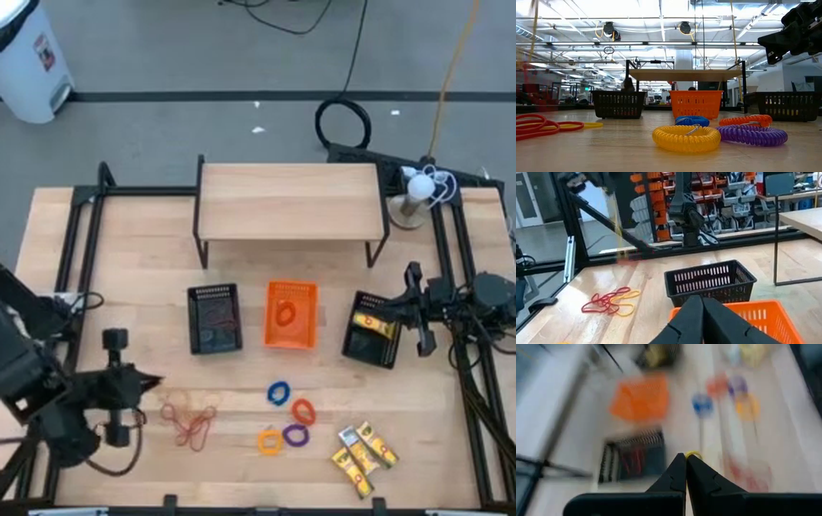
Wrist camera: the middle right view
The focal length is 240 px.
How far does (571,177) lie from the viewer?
0.518 m

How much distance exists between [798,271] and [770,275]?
6.4cm

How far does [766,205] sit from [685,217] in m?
1.868

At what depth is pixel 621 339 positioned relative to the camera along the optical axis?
39.7 centimetres

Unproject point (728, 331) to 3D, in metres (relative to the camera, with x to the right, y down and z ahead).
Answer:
(0.018, 0.022, 0.069)

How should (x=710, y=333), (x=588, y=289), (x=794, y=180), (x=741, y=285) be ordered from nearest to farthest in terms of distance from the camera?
1. (x=710, y=333)
2. (x=741, y=285)
3. (x=588, y=289)
4. (x=794, y=180)

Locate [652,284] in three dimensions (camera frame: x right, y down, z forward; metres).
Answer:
(-0.042, 0.065, 0.589)

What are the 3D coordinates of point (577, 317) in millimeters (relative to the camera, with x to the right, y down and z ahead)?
(-187, 123, 493)

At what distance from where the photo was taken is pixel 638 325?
1.402 ft

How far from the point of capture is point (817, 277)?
19.06 inches

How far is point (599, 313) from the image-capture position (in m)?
0.496

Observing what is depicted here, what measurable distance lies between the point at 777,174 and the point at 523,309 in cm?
225.4

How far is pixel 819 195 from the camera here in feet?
6.754

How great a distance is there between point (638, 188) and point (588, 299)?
2.316 metres

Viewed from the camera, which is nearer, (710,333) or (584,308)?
(710,333)

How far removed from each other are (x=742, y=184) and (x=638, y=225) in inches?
52.14

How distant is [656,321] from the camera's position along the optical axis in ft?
1.421

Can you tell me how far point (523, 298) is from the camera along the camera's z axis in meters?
1.601

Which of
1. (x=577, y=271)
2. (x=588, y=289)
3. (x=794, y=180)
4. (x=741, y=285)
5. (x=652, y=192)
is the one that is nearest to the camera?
(x=741, y=285)

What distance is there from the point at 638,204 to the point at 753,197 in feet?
4.288

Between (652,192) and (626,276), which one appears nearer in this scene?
(626,276)

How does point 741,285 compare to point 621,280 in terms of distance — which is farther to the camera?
point 621,280

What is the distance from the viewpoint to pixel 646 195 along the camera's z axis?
2.694 metres
